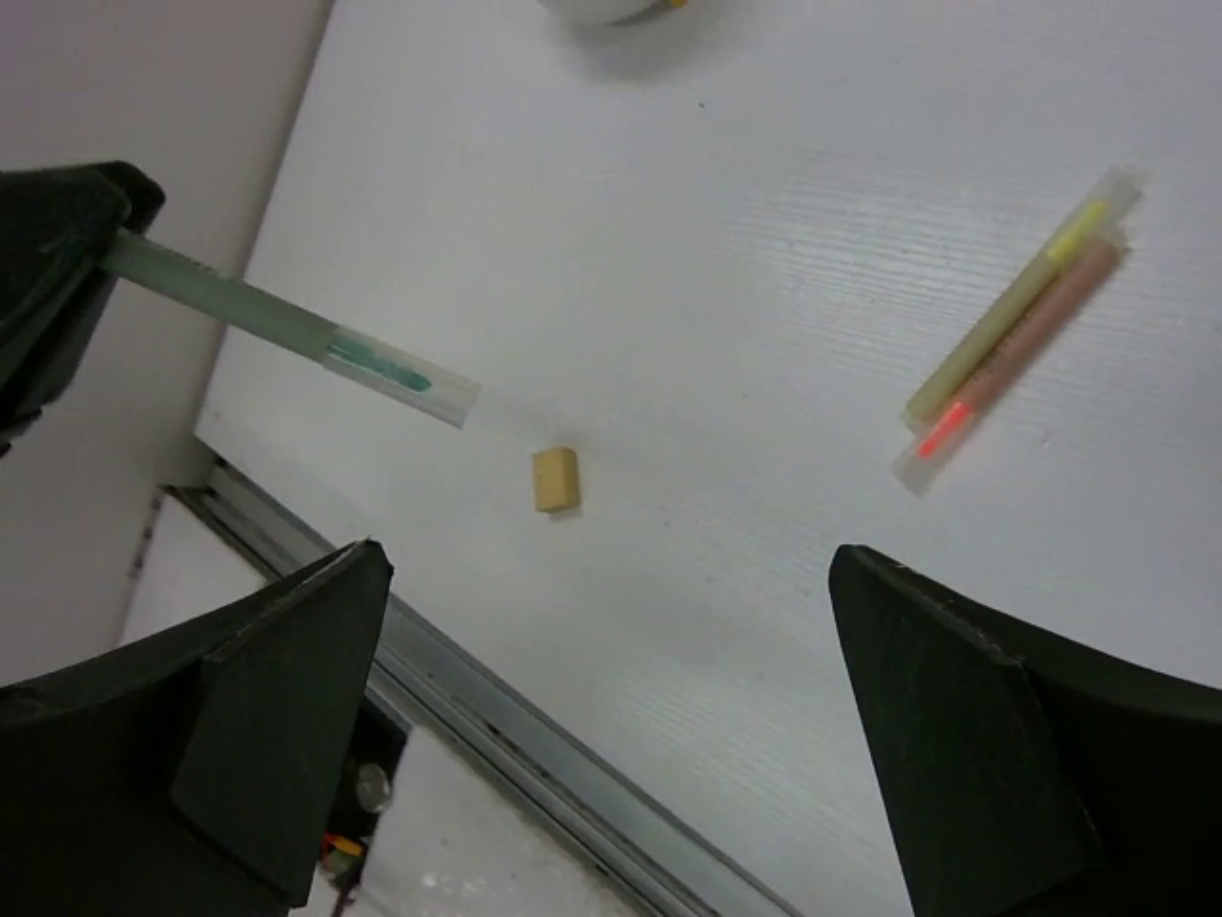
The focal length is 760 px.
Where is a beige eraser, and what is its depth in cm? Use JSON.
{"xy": [558, 491], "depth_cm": 40.3}
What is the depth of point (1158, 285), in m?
0.27
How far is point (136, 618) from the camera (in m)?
0.69
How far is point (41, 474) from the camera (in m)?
0.61
